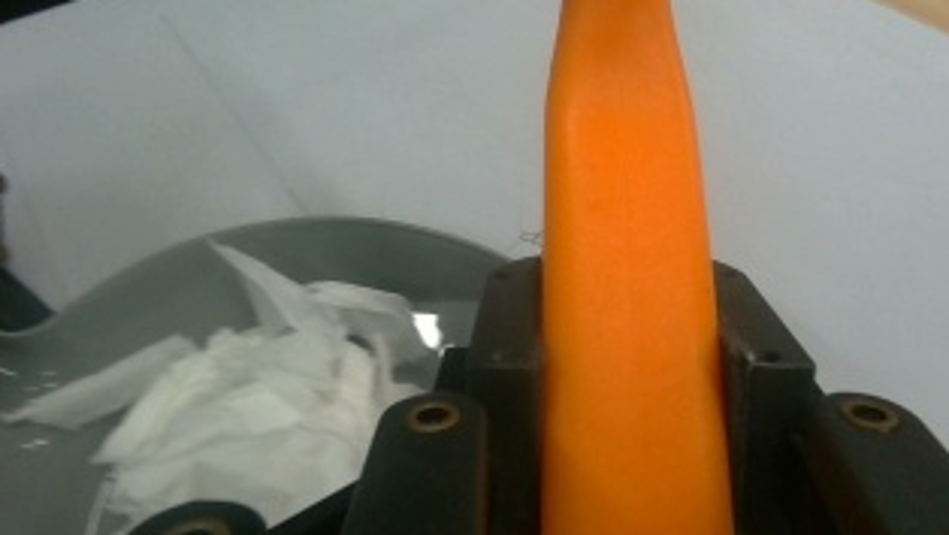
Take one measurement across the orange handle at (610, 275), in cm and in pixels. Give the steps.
True size ≈ 2.2 cm
Edges: (545, 275), (711, 275)
Apparent size = 711 - 545 = 166 px
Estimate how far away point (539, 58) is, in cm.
32.1
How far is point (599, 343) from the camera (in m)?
0.083
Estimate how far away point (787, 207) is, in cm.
25.9
